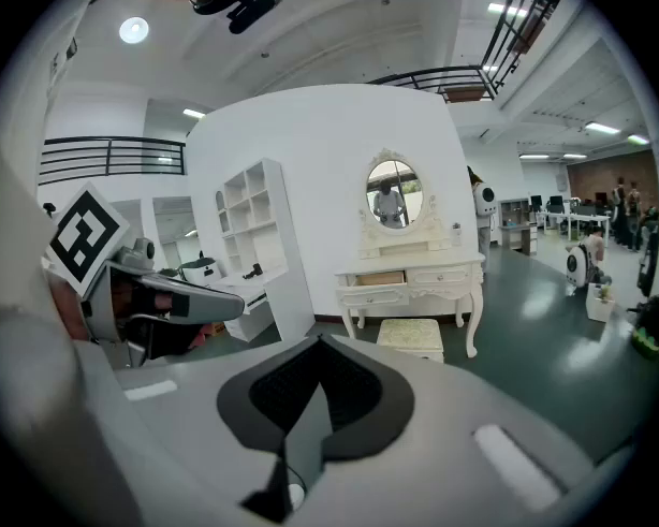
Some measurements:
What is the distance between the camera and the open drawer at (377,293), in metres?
0.832 metres

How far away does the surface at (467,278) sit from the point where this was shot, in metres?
0.802 metres

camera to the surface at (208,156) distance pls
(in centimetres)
193.0 centimetres

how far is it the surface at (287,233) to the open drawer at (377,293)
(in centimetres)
111.7 centimetres

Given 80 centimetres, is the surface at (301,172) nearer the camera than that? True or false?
false

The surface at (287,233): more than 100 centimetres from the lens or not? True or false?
true

